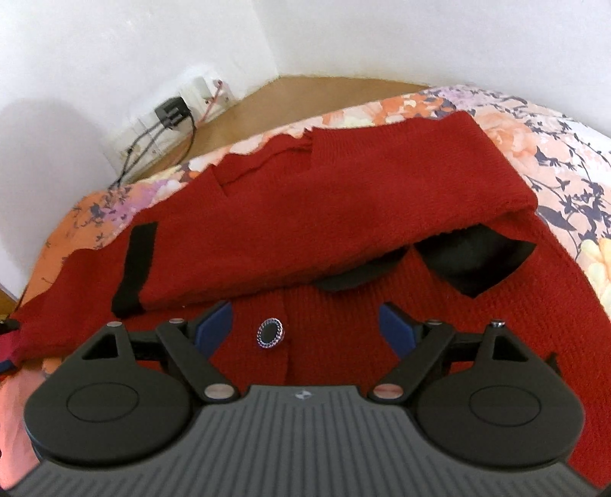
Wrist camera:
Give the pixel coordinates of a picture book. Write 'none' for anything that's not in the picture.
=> none
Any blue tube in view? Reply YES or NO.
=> NO
